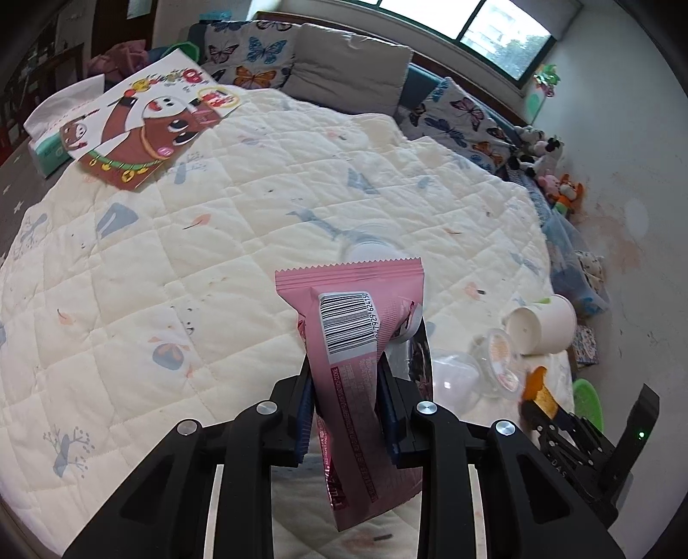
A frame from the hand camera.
- Looking at this photo, is the spot at pixel 122,215 farther from the camera than the spot at pixel 467,99? (yes/no)
- No.
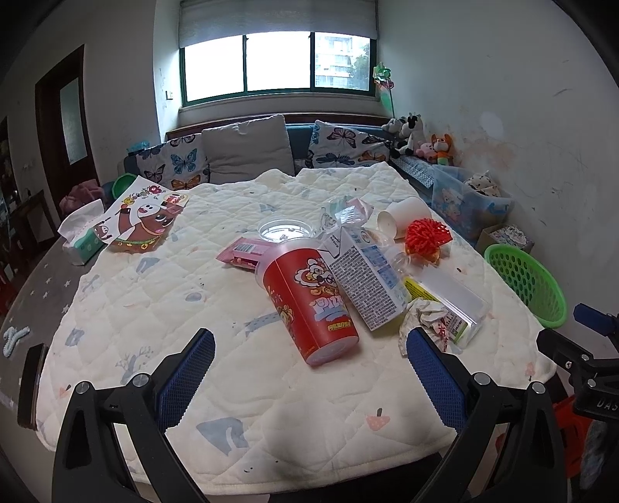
- Looking at this photo, is the spot at pixel 460,125 farther from the camera than the spot at pixel 296,325? (yes/no)
- Yes.
